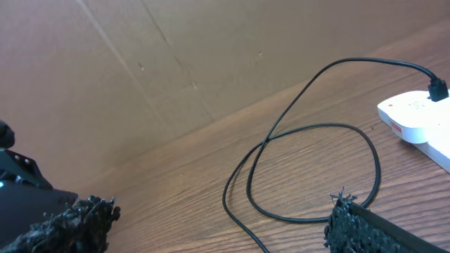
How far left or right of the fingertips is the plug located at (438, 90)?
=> Right by 22.4 cm
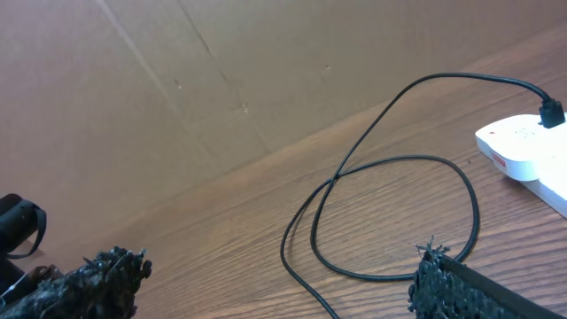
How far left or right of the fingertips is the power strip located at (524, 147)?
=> Right by 21.3 cm
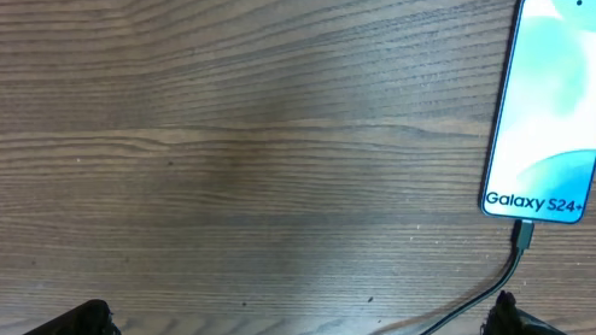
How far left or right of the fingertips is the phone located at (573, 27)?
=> Right by 18.2 cm
